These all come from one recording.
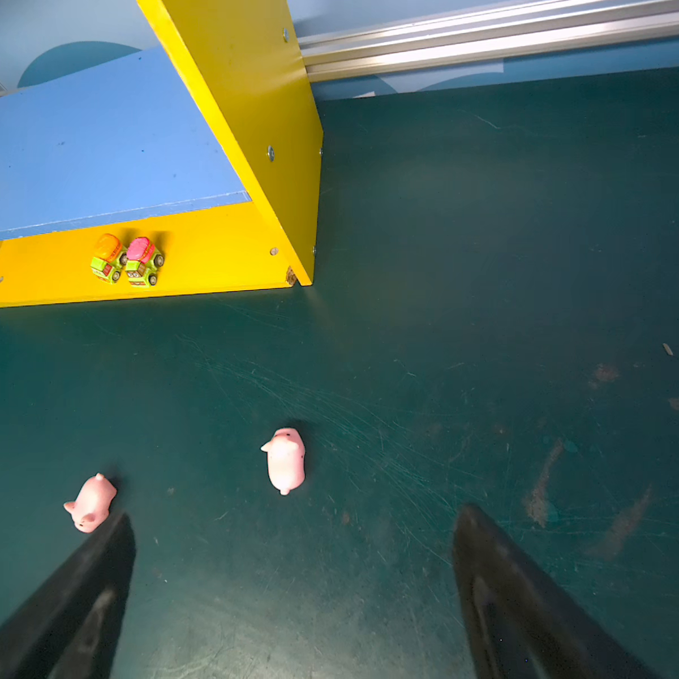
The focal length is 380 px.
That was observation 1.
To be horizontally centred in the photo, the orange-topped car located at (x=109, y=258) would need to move right.
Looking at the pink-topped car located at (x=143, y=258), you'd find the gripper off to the right in this shot.
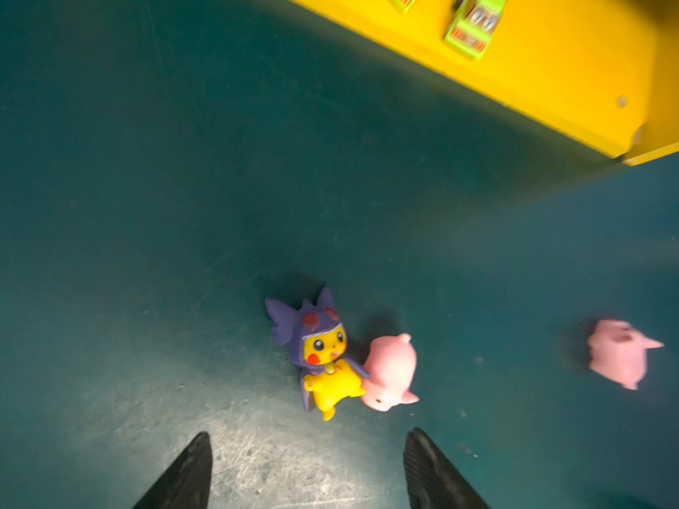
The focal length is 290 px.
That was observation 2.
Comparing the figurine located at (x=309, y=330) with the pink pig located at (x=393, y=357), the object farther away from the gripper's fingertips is the pink pig.
